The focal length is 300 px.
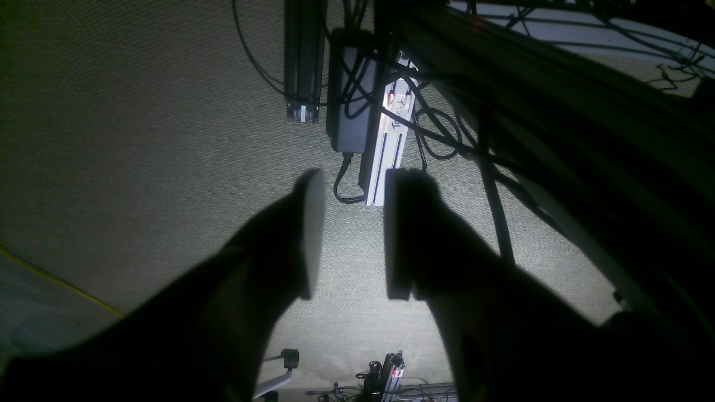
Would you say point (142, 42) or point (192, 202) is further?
point (192, 202)

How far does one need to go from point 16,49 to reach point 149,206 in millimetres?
395

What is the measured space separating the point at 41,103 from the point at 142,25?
0.30 m

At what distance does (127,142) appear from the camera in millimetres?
689

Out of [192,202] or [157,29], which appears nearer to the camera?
[157,29]

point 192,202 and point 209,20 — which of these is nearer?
point 209,20

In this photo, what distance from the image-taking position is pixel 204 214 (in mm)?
822

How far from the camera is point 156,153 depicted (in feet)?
2.33

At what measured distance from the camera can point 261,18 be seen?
567 millimetres

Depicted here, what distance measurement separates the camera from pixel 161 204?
2.594 feet

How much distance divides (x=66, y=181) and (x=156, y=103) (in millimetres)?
341

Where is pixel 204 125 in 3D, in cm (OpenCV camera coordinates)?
(-35.7, -17.6, 68.0)

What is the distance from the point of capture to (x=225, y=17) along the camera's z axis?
56.4 centimetres

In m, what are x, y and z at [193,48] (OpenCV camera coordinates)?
(-0.333, -0.306, 0.591)

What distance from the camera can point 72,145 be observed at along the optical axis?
2.241 feet

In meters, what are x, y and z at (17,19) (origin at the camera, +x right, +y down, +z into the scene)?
(-0.640, -0.341, 0.539)

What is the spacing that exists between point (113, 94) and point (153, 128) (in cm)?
9.4

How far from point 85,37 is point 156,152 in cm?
24.6

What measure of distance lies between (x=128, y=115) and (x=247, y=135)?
0.824 ft

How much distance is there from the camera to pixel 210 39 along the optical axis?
58.4cm

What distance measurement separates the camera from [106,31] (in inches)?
22.16
